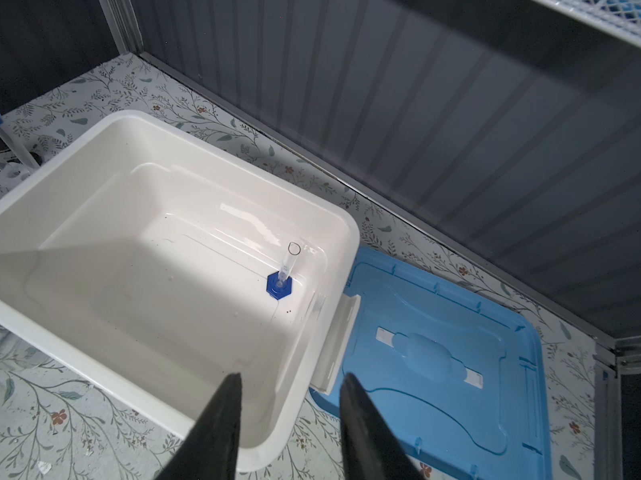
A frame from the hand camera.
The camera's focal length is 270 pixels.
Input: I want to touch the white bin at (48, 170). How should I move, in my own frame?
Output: Approximately 247 mm to the left, 18 mm up and 216 mm forward.
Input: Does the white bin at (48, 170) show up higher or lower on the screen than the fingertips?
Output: In the frame, the white bin at (48, 170) appears higher than the fingertips.
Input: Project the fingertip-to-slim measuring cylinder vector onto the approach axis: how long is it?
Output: Looks like 242 mm.
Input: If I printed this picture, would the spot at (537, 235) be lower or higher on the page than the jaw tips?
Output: In the picture, the spot at (537, 235) appears higher than the jaw tips.
